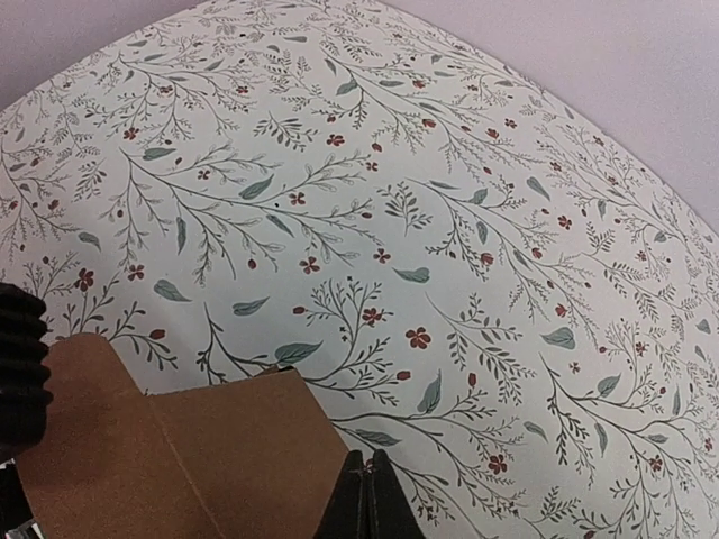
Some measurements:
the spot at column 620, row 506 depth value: 21.0 cm.
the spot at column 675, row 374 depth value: 27.2 cm.
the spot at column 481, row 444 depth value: 22.9 cm.
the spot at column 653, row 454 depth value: 23.3 cm.
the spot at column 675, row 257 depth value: 34.8 cm.
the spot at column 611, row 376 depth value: 26.4 cm.
